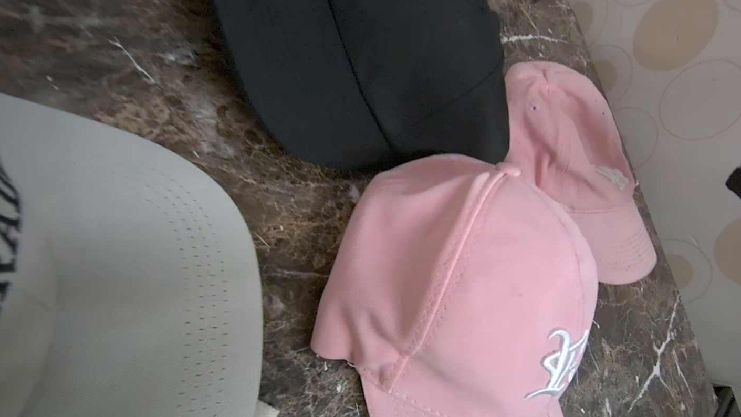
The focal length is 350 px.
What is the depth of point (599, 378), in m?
0.35
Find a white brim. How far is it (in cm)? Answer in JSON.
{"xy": [148, 381], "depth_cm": 14.0}
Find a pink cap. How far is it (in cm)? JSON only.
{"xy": [457, 309], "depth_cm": 16.6}
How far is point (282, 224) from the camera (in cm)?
20.4
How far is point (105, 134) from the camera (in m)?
0.16
